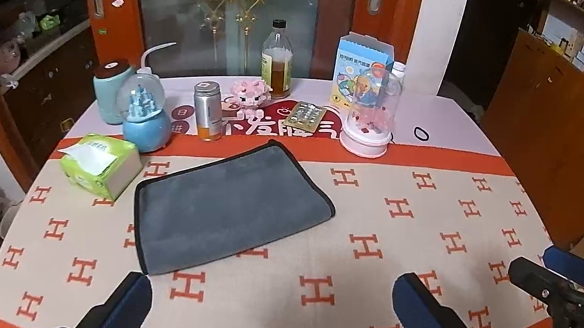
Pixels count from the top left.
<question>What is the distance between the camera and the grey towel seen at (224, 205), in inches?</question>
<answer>The grey towel seen at (224, 205) sits about 17.5 in away.</answer>
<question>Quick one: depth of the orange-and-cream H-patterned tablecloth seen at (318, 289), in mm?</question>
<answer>About 369 mm from the camera.</answer>
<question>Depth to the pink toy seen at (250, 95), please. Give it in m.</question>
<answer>It's 0.591 m away.</answer>
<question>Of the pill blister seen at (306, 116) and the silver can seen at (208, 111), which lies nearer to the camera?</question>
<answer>the silver can</answer>
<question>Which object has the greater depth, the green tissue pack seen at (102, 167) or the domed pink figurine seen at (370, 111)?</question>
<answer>The domed pink figurine sits farther back.</answer>
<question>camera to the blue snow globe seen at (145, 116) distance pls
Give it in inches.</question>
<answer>Approximately 19.5 in.</answer>
